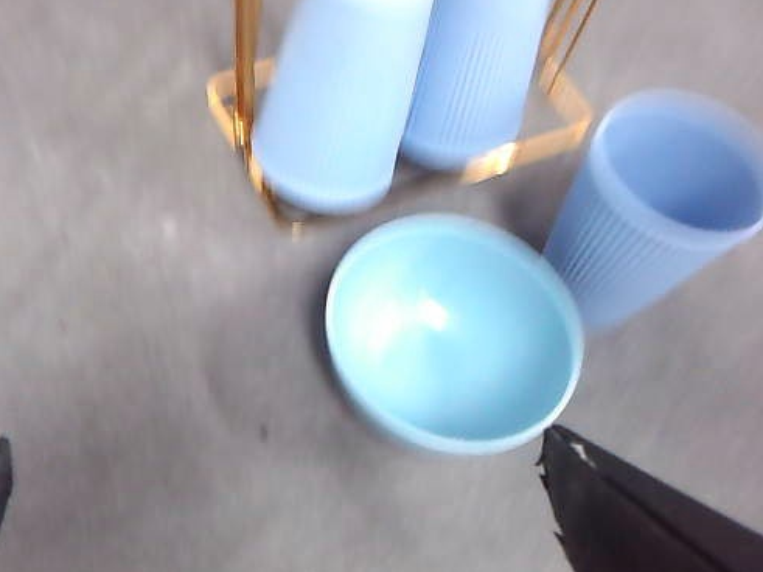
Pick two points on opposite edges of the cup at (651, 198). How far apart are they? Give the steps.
True size ≈ 8.0 cm
Edge pixels: (601, 123), (698, 268)
Size in the image = √((698 − 601)² + (268 − 123)²) = 174 px
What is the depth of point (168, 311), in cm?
39.6
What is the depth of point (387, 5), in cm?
31.0
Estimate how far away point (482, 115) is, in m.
0.384
